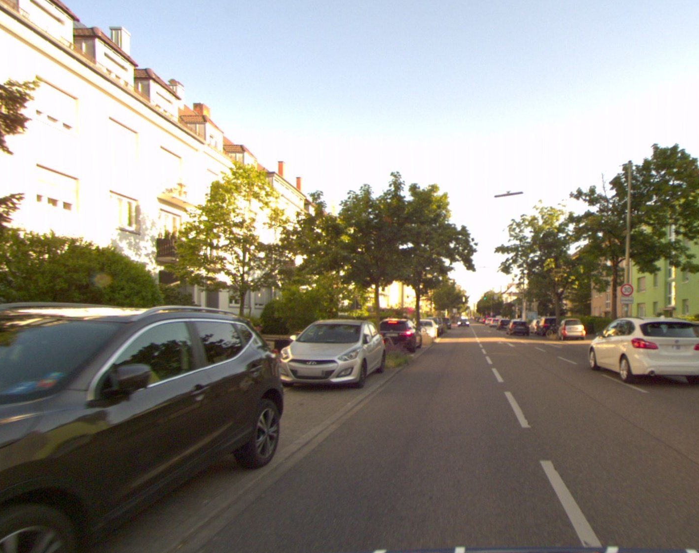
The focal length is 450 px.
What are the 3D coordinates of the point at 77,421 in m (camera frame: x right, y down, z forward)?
(-1.46, 0.83, 2.91)

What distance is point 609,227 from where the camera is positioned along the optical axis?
18999 mm

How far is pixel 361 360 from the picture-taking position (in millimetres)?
9853

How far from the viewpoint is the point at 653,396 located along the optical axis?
7914mm

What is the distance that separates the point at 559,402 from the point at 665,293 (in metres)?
37.6

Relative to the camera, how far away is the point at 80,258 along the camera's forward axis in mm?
14817

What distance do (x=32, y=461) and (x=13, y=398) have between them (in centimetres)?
194

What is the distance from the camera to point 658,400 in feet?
24.2

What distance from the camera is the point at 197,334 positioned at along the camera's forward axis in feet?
14.3

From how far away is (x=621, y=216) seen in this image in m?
19.8

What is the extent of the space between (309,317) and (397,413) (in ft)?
70.8

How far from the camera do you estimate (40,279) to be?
1386 cm

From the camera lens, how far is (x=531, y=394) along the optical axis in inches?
343

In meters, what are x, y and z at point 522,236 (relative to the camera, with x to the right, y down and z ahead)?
(14.35, -3.35, 35.25)

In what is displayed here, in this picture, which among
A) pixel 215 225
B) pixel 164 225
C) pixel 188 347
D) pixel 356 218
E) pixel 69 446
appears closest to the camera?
pixel 69 446

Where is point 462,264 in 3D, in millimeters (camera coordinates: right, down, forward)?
(7484, -835, 28488)

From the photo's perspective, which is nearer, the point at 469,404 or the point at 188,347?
the point at 188,347

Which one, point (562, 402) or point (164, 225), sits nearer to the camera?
point (562, 402)

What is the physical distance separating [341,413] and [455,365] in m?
7.99

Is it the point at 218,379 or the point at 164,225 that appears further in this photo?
the point at 164,225

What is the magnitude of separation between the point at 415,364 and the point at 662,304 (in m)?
33.2

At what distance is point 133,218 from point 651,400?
22135mm

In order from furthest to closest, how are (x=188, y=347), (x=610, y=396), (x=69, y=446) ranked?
(x=610, y=396) > (x=188, y=347) > (x=69, y=446)
